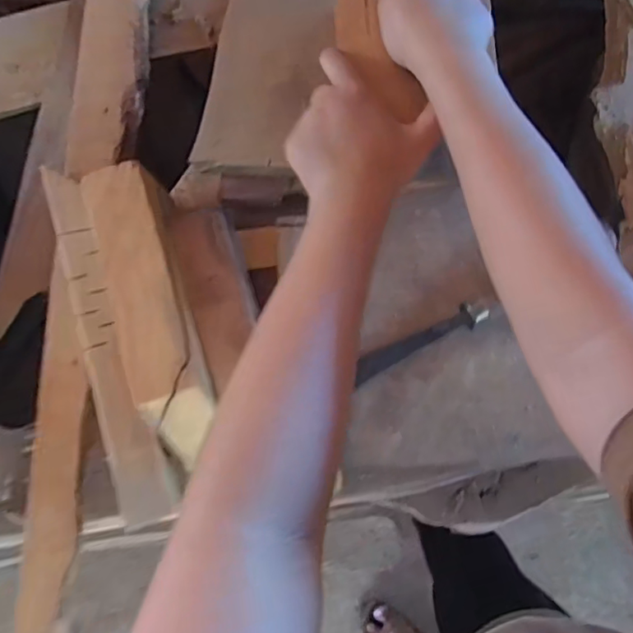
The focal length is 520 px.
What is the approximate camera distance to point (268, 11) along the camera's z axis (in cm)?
44.8

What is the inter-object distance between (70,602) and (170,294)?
24.9 cm

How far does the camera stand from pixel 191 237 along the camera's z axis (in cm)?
44.2

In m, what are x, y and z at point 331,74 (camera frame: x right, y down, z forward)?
(0.013, -0.173, 0.365)

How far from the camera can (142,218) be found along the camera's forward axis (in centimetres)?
42.3

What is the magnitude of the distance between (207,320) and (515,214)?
0.262m

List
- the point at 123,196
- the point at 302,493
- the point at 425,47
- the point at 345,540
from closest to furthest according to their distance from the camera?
the point at 302,493 → the point at 425,47 → the point at 123,196 → the point at 345,540

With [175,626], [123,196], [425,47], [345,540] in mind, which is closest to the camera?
[175,626]

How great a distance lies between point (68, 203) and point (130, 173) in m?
0.071

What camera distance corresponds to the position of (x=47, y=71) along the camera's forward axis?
1.873 feet

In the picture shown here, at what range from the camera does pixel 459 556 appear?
0.843 metres

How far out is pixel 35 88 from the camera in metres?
0.568

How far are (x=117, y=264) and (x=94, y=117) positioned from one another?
178mm

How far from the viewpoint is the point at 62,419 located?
0.475 meters

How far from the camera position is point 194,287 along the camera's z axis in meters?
0.442

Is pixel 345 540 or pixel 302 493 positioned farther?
pixel 345 540

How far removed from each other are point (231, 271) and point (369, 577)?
3.198 ft

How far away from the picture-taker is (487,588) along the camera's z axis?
0.815 m

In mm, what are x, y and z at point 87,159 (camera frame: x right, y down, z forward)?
(-199, -143, 507)

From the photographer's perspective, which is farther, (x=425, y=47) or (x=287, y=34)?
(x=287, y=34)

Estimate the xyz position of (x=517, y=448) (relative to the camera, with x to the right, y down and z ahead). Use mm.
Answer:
(172, 111, 429)

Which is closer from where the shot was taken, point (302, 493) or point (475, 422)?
point (302, 493)

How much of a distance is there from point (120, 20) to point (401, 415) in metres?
0.462
